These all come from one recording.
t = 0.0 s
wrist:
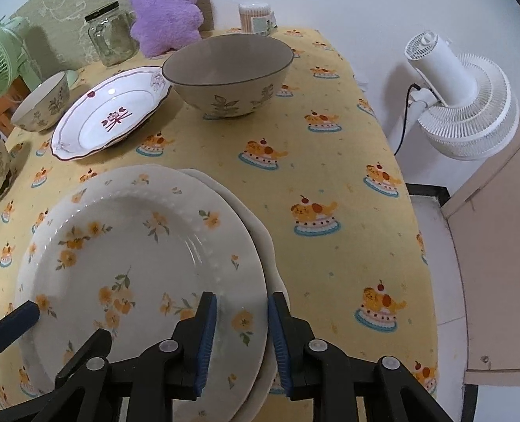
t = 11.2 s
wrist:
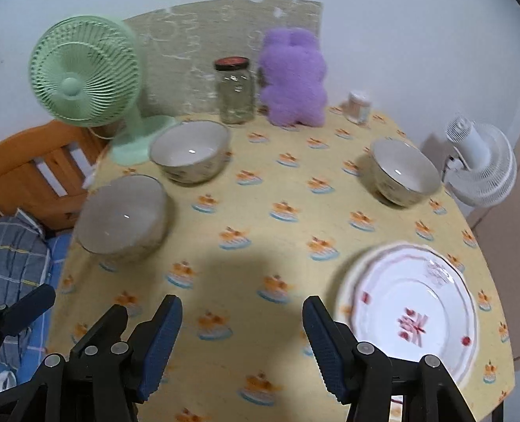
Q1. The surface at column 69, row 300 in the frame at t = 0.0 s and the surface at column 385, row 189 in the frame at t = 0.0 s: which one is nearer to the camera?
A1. surface at column 69, row 300 in the frame at t = 0.0 s

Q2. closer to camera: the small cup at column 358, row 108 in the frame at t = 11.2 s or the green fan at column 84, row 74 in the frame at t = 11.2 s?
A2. green fan

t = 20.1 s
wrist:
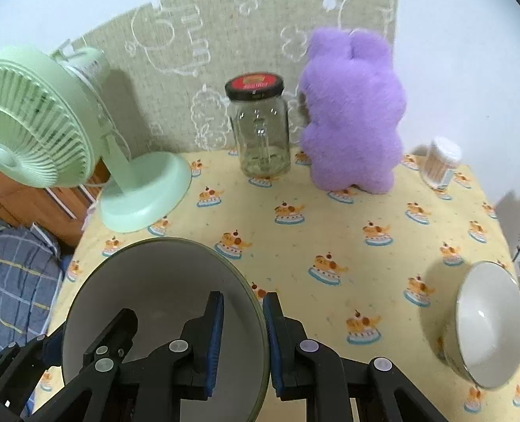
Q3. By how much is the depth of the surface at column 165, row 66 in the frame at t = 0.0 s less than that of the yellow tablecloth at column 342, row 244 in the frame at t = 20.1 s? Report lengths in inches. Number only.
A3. 3.0

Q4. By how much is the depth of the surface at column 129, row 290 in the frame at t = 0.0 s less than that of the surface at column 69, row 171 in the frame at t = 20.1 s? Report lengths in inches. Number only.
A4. 1.9

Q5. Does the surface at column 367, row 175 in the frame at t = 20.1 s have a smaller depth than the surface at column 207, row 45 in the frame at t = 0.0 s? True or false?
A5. False

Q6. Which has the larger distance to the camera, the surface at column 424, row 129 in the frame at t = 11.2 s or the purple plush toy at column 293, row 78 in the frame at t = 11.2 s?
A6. surface at column 424, row 129 in the frame at t = 11.2 s

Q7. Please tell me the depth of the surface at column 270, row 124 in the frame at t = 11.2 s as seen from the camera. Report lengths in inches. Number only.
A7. 19.7

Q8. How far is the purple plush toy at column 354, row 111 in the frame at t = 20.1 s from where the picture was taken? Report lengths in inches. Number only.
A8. 9.7

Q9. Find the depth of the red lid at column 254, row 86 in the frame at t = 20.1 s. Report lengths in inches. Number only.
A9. 10.1

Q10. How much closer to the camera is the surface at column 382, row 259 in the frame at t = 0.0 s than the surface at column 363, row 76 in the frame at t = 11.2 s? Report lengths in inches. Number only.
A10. 13.5

